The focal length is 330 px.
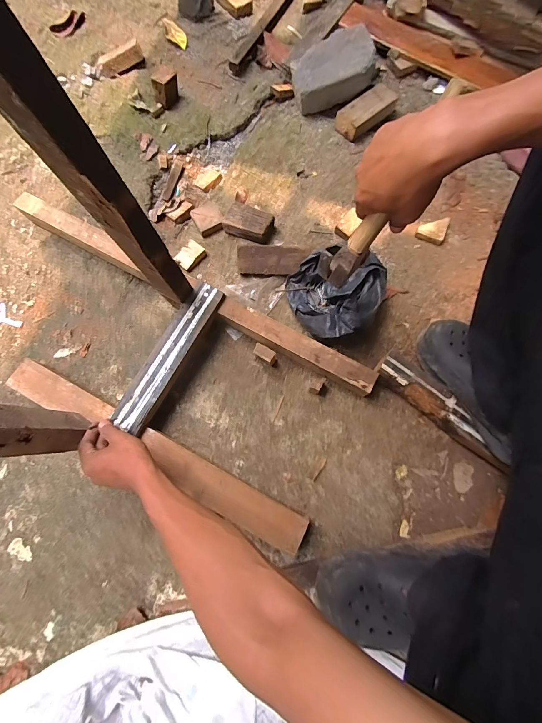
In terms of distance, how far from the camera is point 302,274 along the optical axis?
0.65 m

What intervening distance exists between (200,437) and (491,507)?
1.663ft

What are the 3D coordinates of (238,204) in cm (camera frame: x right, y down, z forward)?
(-6.9, -33.1, 67.3)

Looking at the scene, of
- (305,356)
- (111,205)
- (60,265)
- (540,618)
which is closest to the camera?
(540,618)

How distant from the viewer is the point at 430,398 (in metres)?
0.59

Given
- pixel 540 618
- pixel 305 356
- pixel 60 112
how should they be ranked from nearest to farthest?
1. pixel 60 112
2. pixel 540 618
3. pixel 305 356

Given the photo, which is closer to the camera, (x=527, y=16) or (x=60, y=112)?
(x=60, y=112)

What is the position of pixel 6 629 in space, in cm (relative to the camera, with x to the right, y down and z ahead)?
(-41.5, 41.6, 53.2)

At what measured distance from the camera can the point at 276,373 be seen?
0.63m

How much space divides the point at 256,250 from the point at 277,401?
0.29 meters

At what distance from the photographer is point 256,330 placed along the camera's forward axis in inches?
23.22

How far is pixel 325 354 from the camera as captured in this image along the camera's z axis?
0.58 metres

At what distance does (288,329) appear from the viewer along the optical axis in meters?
0.59

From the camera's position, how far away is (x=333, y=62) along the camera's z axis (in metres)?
0.71

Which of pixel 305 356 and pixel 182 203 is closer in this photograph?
pixel 305 356

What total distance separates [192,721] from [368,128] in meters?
1.14

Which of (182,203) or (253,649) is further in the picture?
(182,203)

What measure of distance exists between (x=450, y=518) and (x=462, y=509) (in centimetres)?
2.5

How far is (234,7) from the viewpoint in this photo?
2.775ft

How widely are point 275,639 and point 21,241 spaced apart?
0.84m

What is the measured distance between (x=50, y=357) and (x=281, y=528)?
53.2 cm

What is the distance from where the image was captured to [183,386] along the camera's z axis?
0.62m

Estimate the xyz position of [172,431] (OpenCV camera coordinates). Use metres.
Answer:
(-0.179, 0.124, 0.602)
